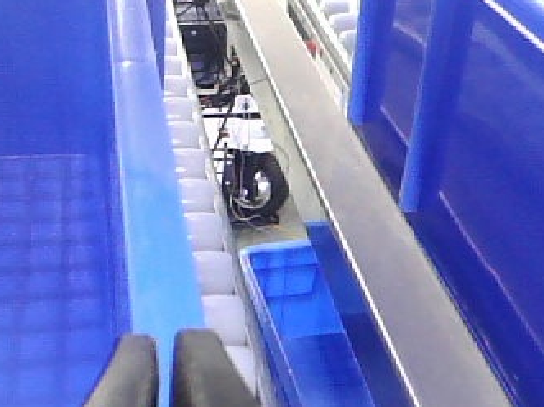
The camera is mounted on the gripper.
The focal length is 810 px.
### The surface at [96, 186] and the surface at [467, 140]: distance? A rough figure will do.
207 mm.

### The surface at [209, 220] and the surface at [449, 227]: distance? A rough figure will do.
135 mm.

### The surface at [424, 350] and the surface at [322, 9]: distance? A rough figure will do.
470 mm.

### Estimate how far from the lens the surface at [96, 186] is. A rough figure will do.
467 mm.

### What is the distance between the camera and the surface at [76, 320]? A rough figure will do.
377 mm.

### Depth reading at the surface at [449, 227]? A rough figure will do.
431 mm.

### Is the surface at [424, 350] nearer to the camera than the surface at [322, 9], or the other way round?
The surface at [424, 350].

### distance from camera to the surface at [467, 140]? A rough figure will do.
401 mm.

